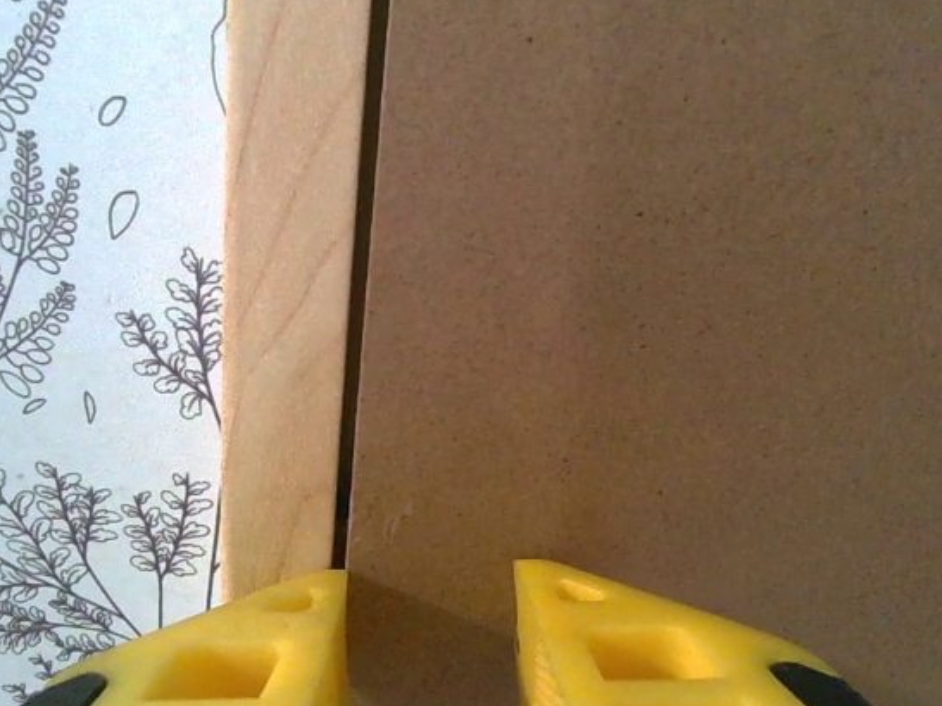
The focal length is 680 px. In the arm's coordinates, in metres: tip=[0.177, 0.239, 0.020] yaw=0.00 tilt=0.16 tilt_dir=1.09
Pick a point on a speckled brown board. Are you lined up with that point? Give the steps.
Speckled brown board: pixel (668, 342)
Spot straight below the gripper: (434, 594)
Offset right in the picture ≈ 0.029 m
Offset up in the picture ≈ 0.037 m
Picture right, in the arm's axes = (cos(yaw), sin(yaw)) = (cos(0.00), sin(0.00)) = (1.000, 0.000)
Picture up, in the arm's axes = (-sin(yaw), cos(yaw)) = (0.000, 1.000)
Move = offset right · picture right + offset up · picture up = 0.029 · (1.000, 0.000) + 0.037 · (0.000, 1.000) = (0.029, 0.037) m
New position = tip + move = (0.177, 0.239) + (0.029, 0.037) = (0.206, 0.276) m
Length of the move = √(0.029² + 0.037²) = 0.047 m
Lined up (within 0.02 m)? 0.047 ≥ 0.02, so no
